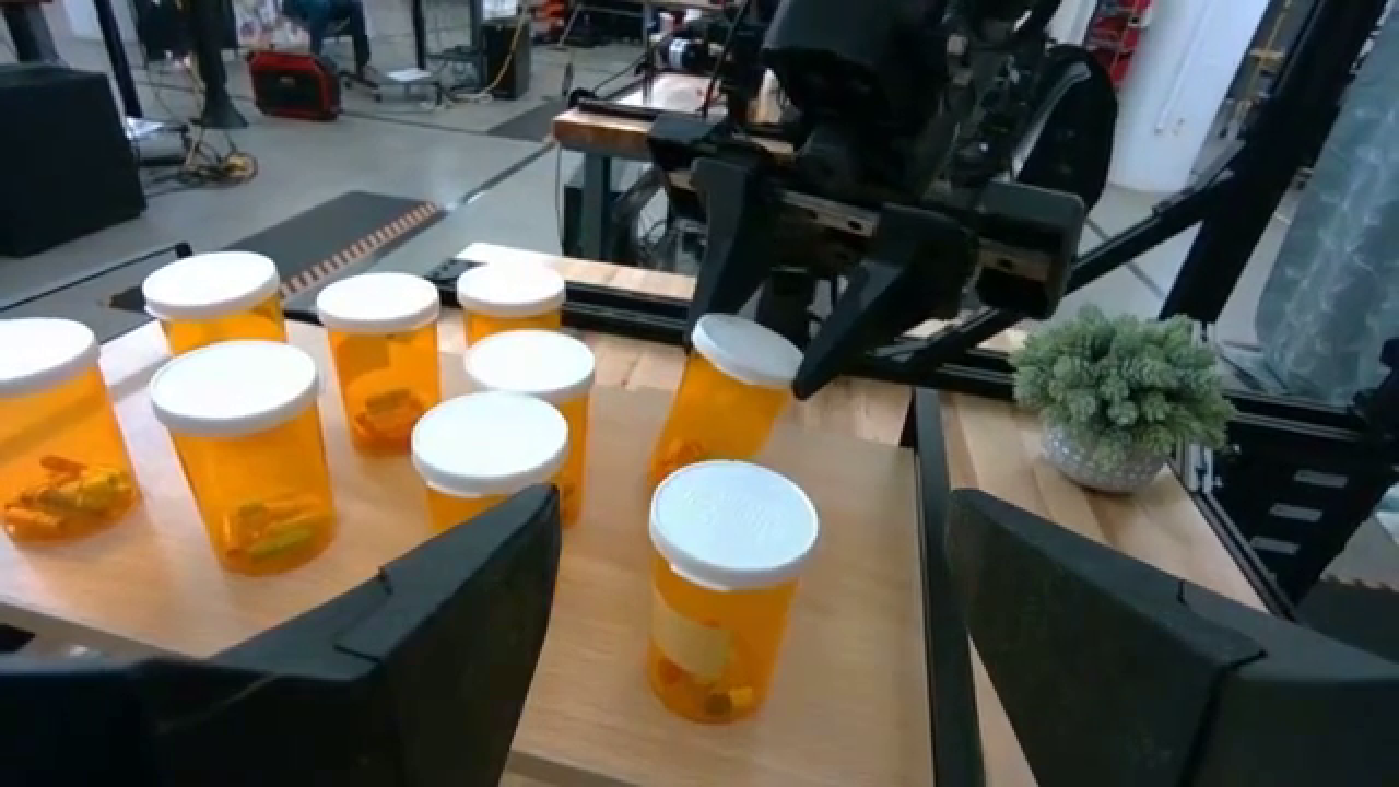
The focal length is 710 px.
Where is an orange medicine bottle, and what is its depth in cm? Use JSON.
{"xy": [735, 527], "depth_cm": 18.5}
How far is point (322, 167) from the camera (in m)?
3.573
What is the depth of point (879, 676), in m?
0.232
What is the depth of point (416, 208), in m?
3.195
